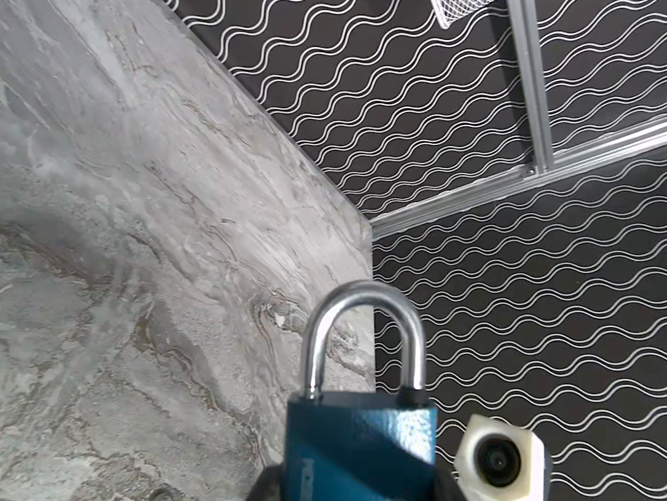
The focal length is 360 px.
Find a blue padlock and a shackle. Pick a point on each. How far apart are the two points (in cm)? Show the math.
Blue padlock: at (358, 458), depth ≈ 8.1 cm
Shackle: at (362, 293), depth ≈ 8.8 cm
Gap in the image plane ≈ 3.5 cm
Depth gap = 8.8 - 8.1 = 0.7 cm
Straight-line distance = sqrt(gap in the image plane^2 + depth gap^2) = sqrt(3.5^2 + 0.7^2) = 3.6 cm
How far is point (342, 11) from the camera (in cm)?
49.7
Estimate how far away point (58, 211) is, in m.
0.300
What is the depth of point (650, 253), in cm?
58.5
